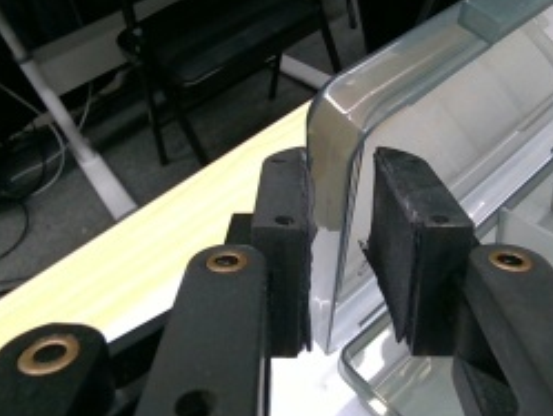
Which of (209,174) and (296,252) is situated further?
(209,174)

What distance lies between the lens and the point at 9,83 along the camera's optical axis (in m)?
1.479

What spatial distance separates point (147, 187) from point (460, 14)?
1.383m

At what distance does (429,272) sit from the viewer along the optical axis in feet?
0.261

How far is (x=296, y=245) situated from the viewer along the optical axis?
0.079 meters

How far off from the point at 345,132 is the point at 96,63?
1488mm

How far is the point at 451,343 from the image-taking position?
84mm

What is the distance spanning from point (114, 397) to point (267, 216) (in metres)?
0.035

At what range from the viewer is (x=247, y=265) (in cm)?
7.2

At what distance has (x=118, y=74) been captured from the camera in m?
1.868

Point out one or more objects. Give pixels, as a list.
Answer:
- lid [458, 98]

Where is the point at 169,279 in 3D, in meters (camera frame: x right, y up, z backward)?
(-0.066, -0.044, -0.310)

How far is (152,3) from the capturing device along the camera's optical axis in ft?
4.677

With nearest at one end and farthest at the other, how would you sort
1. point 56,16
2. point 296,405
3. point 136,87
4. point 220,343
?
point 220,343, point 296,405, point 56,16, point 136,87

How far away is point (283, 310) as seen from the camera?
83mm

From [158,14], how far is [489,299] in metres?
1.260

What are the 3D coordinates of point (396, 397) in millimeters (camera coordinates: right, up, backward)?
(50, -79, -201)

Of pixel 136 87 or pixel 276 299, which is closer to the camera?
pixel 276 299
